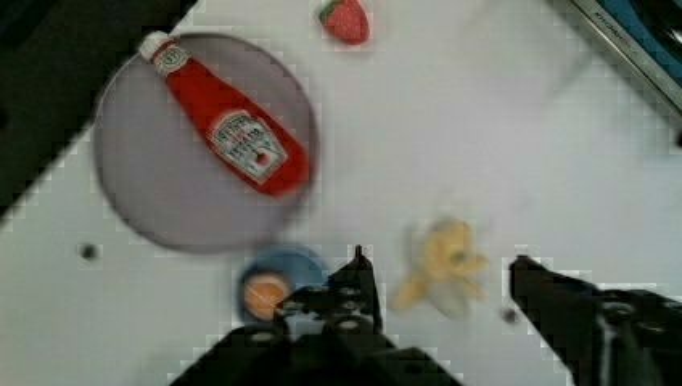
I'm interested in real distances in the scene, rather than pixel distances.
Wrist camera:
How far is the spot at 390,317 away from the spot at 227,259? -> Around 7.7 inches
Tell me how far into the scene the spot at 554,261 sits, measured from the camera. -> Around 22.8 inches
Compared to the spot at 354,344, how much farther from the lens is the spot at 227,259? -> Around 18.1 inches
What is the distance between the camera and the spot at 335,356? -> Around 4.0 inches
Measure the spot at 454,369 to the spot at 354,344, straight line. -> Around 20.2 inches
